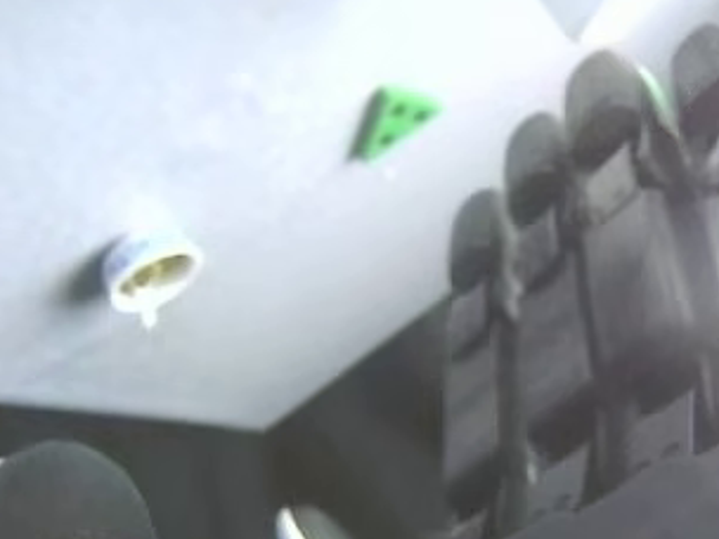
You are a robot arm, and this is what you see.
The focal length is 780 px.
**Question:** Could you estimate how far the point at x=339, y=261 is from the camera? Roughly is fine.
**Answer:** 0.55 meters

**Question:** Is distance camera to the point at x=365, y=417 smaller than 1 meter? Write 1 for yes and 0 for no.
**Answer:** 1

